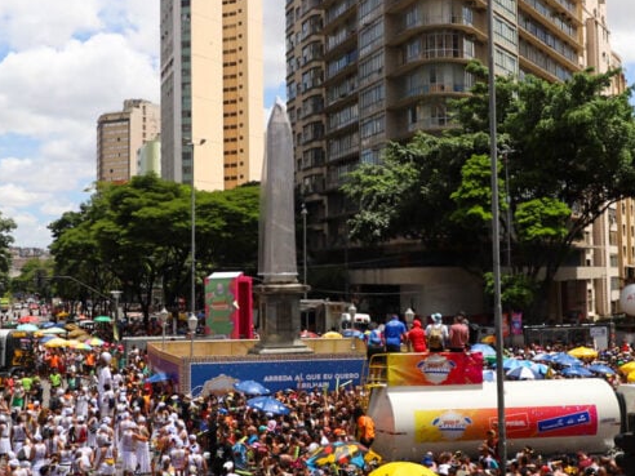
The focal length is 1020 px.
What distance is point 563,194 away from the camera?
2218 inches

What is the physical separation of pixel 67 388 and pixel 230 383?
6547mm

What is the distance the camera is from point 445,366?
2384 cm

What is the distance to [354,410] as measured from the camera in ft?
88.6

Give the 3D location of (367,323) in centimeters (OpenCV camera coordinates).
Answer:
(257, 432, 5247)

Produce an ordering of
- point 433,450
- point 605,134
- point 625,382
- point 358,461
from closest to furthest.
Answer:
point 358,461
point 433,450
point 625,382
point 605,134

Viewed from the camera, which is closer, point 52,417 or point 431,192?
point 52,417

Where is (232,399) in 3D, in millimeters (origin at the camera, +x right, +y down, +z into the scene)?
(-2409, 4617, 29753)

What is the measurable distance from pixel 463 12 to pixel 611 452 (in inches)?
1882

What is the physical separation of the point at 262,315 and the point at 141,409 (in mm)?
7906

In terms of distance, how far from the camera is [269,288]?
37.8 metres

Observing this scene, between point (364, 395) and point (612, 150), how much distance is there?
96.5 feet

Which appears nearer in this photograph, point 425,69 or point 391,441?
point 391,441

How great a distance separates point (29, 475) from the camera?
19.5 metres

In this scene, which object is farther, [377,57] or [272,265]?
[377,57]

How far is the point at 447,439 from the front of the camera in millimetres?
22773

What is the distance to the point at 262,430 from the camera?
25.0 meters

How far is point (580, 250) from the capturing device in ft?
234

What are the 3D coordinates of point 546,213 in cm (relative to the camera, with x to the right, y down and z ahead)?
(1216, -132, 5381)

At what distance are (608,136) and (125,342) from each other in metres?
26.7

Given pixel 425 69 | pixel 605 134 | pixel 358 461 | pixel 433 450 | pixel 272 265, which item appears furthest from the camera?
pixel 425 69

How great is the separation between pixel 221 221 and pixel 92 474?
165 feet

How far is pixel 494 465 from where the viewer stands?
1987cm
